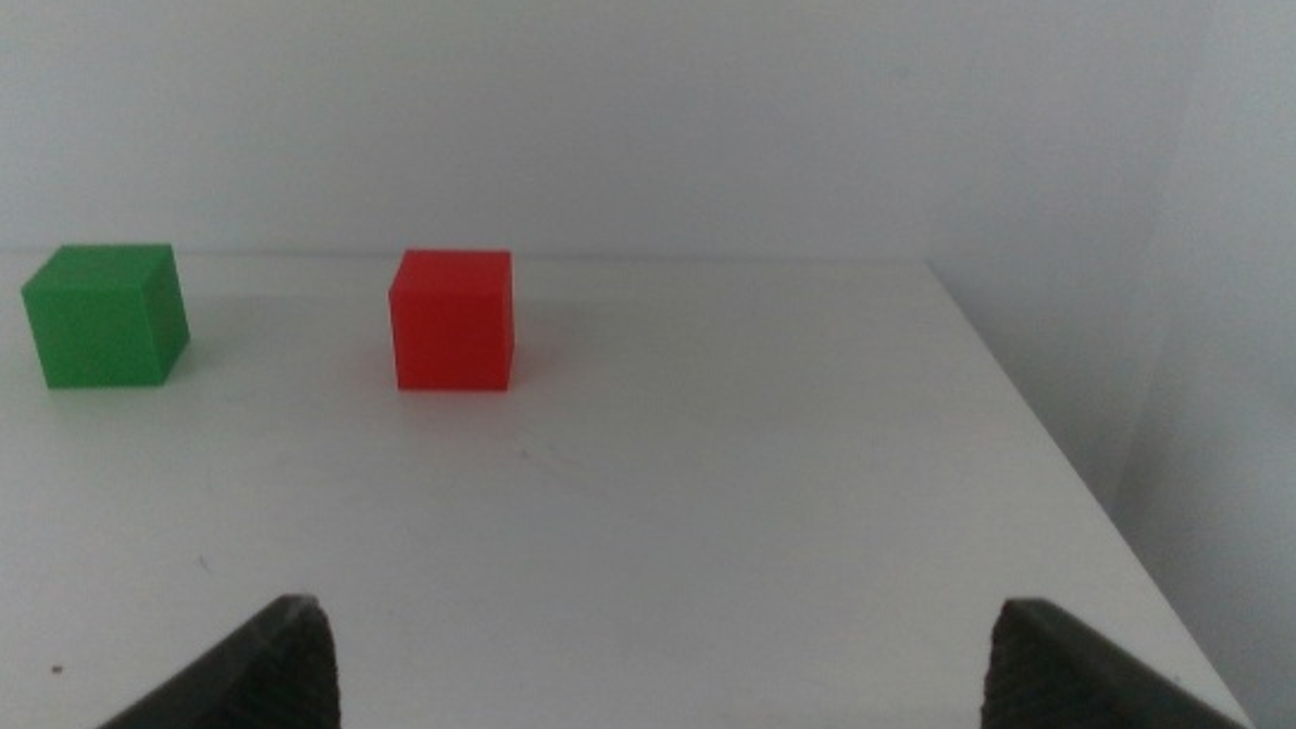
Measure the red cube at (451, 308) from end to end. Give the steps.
Physical span ~ 6.5 cm
Edge pixels: (451, 251), (451, 389)
Span in the image = 389 - 251 = 138 px
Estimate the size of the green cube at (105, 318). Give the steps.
Physical span ~ 6.5 cm
Edge pixels: (103, 247), (108, 385)
Span in the image = sqrt((108 - 103)**2 + (385 - 247)**2) = 138 px
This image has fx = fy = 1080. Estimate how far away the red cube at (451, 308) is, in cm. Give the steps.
Depth = focal length * physical span / span in the image = 1080 * 6.5 / 138 = 50.9 cm
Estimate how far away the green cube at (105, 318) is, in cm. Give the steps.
Depth = focal length * physical span / span in the image = 1080 * 6.5 / 138 = 50.9 cm
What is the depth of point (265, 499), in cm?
40.9
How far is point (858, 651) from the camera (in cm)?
35.9
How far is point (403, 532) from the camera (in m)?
0.398
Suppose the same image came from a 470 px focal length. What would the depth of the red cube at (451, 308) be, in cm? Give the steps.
Depth = focal length * physical span / span in the image = 470 * 6.5 / 138 = 22.1 cm
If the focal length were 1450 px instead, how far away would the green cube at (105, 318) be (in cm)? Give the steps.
Depth = focal length * physical span / span in the image = 1450 * 6.5 / 138 = 68.3 cm
